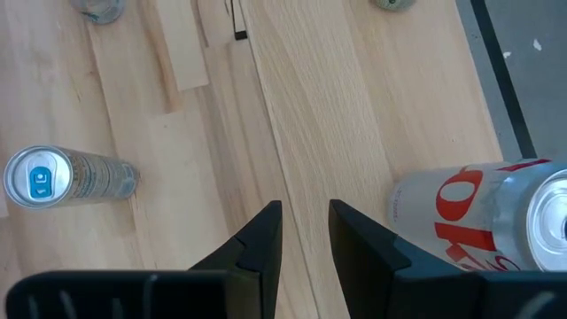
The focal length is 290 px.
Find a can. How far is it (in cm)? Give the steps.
Location: (56, 176)
Edges: (67, 149), (74, 203)
Size in the image = √((74 − 67)² + (203 − 149)²) = 54 px
Real size ≈ 4.7 cm
Depth = focal length × real size / size in the image = 290 × 4.7 / 54 = 25.2 cm
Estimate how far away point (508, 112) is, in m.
1.351
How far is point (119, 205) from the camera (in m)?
0.362
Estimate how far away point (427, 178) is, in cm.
20.3
